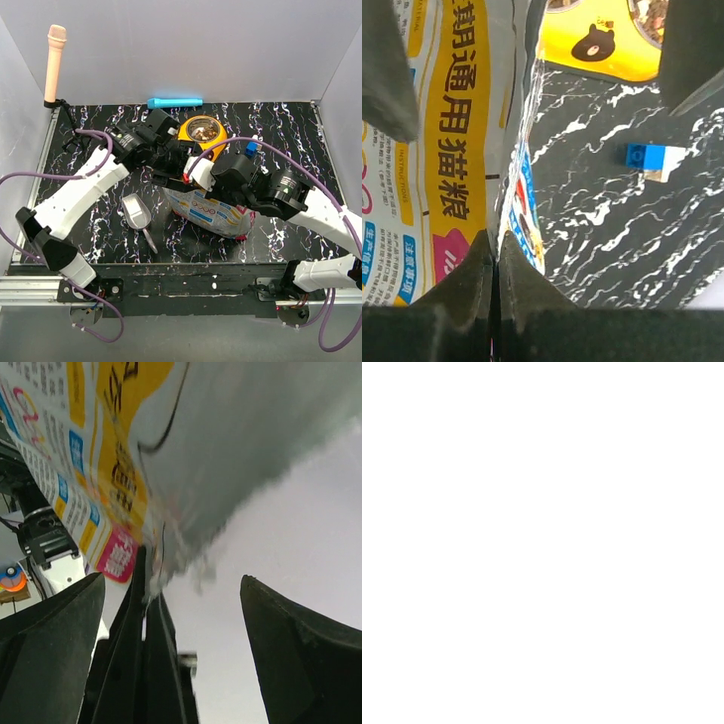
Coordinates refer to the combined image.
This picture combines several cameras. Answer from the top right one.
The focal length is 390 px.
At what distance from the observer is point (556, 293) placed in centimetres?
8.7

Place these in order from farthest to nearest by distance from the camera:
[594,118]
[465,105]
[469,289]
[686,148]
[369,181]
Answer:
1. [686,148]
2. [594,118]
3. [369,181]
4. [465,105]
5. [469,289]

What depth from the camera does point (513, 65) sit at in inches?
5.14

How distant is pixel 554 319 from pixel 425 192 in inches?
5.62

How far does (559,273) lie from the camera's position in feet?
1.677

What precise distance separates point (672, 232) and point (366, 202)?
1.723ft

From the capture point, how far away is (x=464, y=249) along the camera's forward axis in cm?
15.0

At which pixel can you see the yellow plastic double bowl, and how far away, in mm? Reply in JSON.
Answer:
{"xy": [630, 63], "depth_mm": 480}

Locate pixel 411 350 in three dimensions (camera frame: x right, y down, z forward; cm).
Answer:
(-1.0, 1.4, 3.0)

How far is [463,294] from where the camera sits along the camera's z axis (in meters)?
0.082

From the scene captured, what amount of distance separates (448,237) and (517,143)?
55 millimetres

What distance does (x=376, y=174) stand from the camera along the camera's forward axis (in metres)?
0.186

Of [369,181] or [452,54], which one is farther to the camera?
[369,181]

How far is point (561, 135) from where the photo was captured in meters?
0.476

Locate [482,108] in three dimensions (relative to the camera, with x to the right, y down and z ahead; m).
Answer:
(-0.022, -0.027, 0.142)

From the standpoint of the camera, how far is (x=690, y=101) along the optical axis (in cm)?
10.4

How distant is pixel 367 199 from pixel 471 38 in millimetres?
101

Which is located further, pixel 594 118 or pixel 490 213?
pixel 594 118
